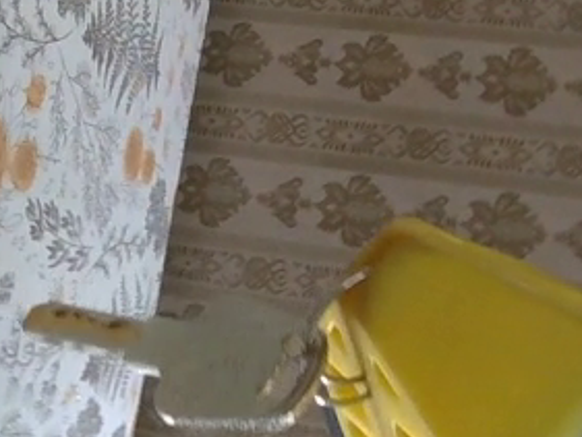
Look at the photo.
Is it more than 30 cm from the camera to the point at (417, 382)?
Nope

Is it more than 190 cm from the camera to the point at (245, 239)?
Nope

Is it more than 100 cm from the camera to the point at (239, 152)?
Nope

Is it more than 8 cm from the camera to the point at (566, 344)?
Yep

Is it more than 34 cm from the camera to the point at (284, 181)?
Yep

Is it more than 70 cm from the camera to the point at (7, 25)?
Nope

